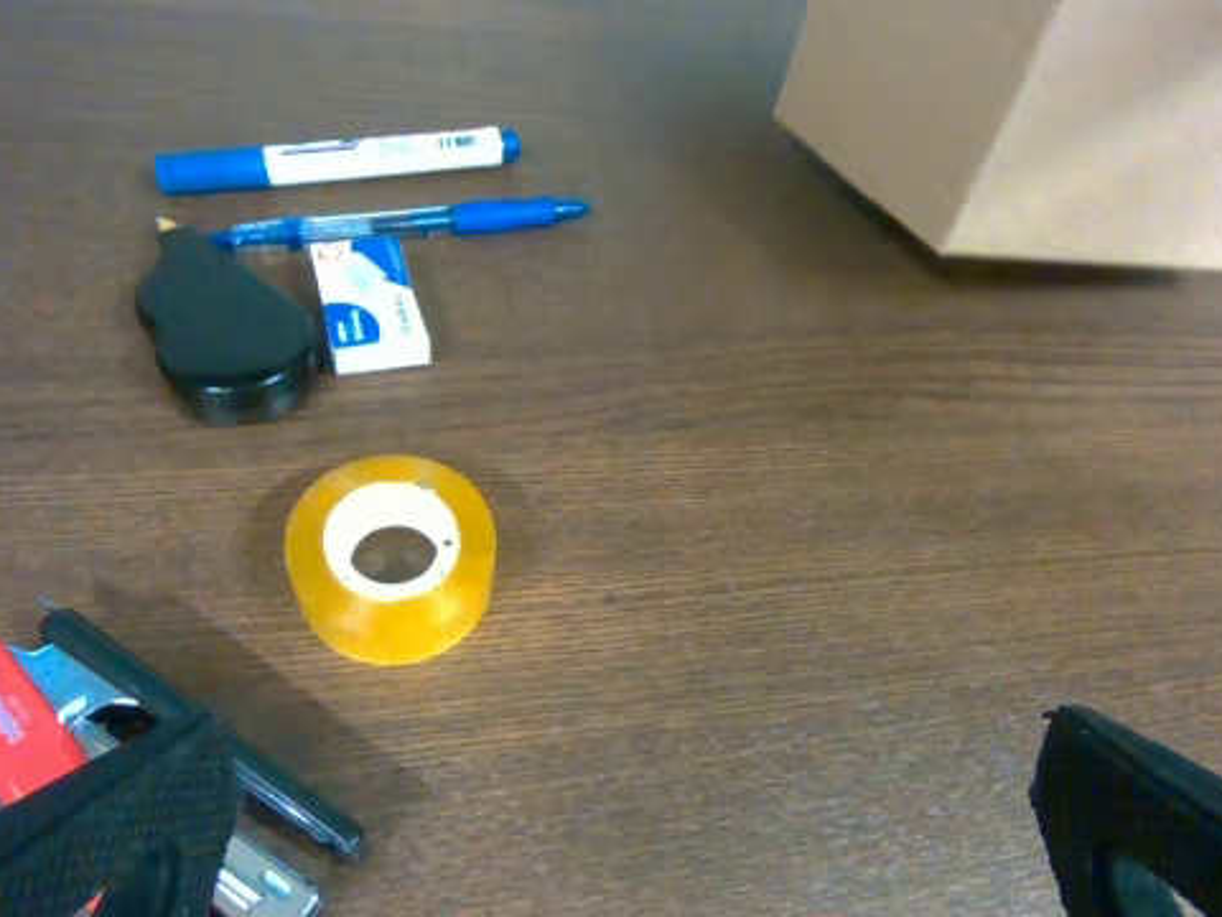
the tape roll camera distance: 20.7cm.
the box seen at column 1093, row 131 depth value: 27.5cm.
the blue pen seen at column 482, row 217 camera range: 31.9cm.
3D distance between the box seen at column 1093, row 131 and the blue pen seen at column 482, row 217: 21.8cm.
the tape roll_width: 5.2cm.
